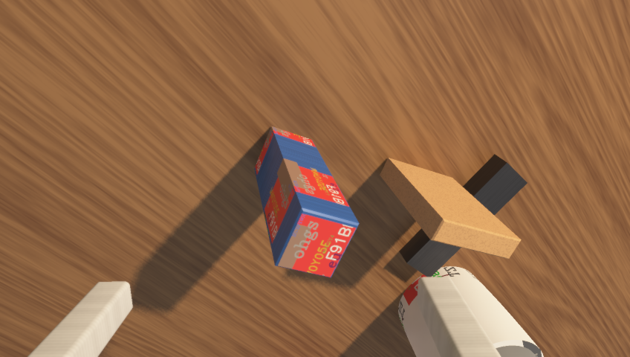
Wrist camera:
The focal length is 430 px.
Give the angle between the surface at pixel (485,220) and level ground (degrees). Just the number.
90

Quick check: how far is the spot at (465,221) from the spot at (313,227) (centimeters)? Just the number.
8.9

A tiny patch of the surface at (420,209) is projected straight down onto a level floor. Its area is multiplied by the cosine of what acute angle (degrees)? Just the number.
90

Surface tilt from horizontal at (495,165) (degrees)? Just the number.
90

